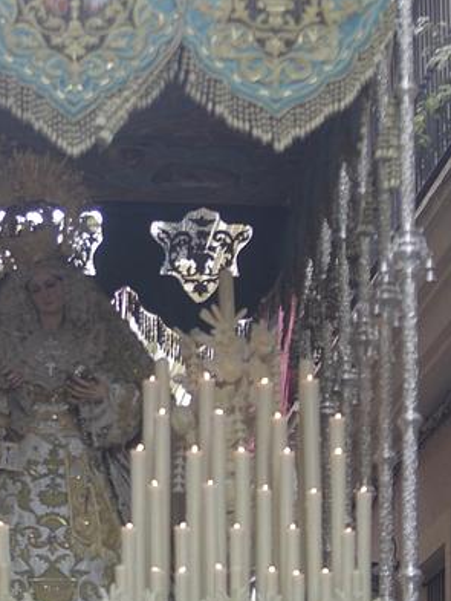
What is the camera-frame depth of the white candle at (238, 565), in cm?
819.5
